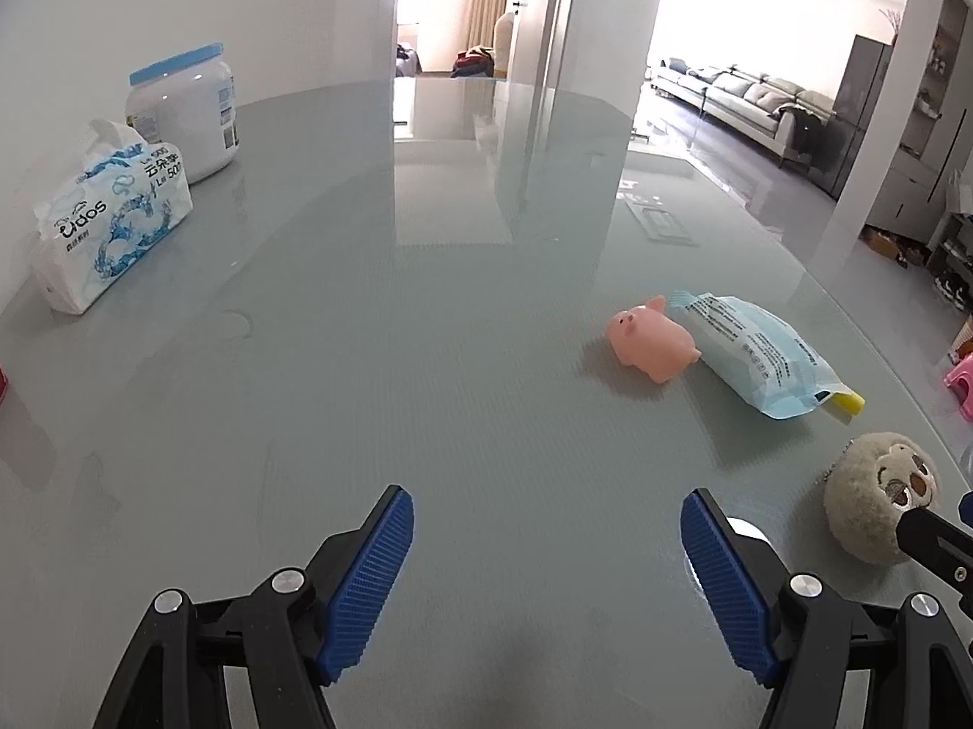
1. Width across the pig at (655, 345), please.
3.7 centimeters
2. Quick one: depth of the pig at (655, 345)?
22.3 centimeters
